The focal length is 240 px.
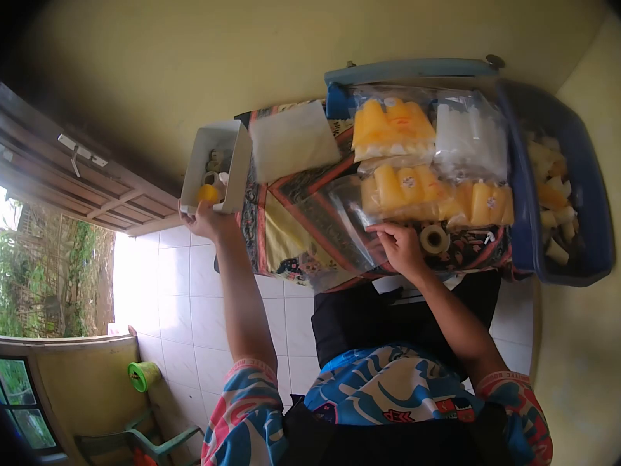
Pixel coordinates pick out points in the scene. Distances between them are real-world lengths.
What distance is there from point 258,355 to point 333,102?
1.828ft

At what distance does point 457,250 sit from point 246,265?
0.425m

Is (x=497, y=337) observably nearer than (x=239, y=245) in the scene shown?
No

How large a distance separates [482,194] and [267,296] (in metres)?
1.023

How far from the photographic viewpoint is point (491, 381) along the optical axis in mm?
244

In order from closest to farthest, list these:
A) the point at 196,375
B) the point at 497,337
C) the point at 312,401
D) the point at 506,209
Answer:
the point at 312,401 < the point at 506,209 < the point at 497,337 < the point at 196,375

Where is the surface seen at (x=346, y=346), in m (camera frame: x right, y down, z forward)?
(0.086, 0.280, 0.540)

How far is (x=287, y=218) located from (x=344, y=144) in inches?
8.55

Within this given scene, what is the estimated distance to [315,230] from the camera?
1.637 feet

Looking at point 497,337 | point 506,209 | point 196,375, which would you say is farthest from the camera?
point 196,375

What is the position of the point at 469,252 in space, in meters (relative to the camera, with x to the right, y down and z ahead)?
(0.337, 0.042, 0.427)

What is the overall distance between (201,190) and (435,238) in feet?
1.558

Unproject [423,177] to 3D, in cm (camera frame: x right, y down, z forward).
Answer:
(22.2, -11.1, 42.6)

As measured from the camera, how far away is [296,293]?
116.8cm

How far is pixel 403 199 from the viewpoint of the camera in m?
0.437

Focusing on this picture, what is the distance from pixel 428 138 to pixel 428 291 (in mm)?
311

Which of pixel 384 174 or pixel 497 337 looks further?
pixel 497 337

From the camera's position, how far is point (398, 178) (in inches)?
17.42

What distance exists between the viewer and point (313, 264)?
48.4 centimetres

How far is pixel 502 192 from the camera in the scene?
38.5cm

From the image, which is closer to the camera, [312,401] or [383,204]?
[312,401]

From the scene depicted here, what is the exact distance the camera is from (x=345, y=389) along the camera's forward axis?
0.847 ft

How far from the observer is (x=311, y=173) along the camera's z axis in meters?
0.531
